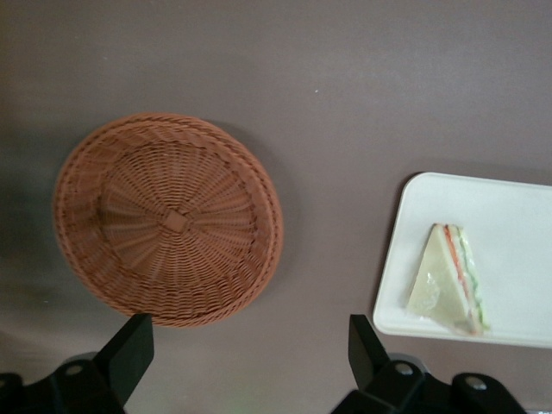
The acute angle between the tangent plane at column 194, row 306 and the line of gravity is 36°.
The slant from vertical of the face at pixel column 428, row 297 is 88°.
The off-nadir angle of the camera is 18°.
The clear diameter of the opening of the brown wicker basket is 10.7 inches.
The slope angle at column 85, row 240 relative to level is 60°.
